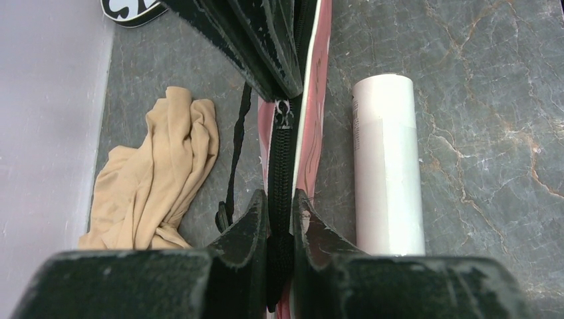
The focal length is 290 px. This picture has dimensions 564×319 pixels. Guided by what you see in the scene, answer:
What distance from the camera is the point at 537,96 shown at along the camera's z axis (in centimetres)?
29.2

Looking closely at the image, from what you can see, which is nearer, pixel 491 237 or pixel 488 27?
pixel 491 237

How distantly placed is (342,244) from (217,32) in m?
0.085

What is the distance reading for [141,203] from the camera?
16.12 inches

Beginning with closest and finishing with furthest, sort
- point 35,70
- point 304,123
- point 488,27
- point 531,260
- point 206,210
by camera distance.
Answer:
1. point 304,123
2. point 531,260
3. point 488,27
4. point 206,210
5. point 35,70

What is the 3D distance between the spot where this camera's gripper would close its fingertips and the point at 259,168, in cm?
25.4

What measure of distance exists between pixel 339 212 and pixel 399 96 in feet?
0.490

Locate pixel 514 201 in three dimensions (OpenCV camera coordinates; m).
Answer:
(0.226, 0.040, 0.283)

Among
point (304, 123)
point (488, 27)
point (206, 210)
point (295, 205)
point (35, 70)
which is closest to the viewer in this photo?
point (295, 205)

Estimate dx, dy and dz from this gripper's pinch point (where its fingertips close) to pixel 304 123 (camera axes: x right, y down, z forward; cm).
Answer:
(1.1, -3.6, -1.0)

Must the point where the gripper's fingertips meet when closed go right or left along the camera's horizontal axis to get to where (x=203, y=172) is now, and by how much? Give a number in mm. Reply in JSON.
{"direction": "left", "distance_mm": 118}

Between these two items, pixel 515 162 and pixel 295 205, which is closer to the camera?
pixel 295 205

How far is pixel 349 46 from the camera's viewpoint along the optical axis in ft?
1.256

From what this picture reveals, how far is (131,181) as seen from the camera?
42.5 cm

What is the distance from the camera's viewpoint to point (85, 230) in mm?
521

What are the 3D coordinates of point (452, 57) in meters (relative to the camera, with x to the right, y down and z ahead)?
(0.192, -0.119, 0.330)

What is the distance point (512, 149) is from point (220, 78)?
1.295 ft

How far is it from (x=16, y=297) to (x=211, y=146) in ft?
1.256

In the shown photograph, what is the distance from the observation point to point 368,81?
0.297 metres

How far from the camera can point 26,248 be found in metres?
0.454

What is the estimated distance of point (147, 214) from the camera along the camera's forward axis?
404mm

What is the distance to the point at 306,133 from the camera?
0.145 m

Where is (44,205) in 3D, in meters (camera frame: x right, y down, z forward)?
(-0.408, 0.076, 0.480)

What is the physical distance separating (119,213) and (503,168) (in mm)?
493

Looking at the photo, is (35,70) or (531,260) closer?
(531,260)

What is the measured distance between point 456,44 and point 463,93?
0.061m

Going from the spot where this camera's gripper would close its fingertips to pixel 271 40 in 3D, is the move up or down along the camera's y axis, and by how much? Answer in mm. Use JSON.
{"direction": "up", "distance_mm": 66}
